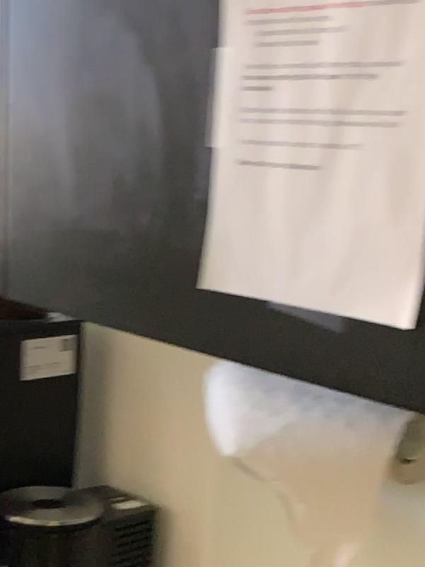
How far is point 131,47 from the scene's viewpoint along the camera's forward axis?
39.0 inches

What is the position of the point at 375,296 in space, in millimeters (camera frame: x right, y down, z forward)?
(111, 9, 785)

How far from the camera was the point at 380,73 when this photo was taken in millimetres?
796

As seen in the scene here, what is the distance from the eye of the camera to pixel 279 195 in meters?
0.87

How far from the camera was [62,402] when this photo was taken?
1.54 meters

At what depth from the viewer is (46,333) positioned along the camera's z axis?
1511 mm

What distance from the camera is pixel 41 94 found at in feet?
3.54

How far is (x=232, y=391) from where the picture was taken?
121 centimetres

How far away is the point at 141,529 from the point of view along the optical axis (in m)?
1.47

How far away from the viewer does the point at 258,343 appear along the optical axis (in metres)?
0.88
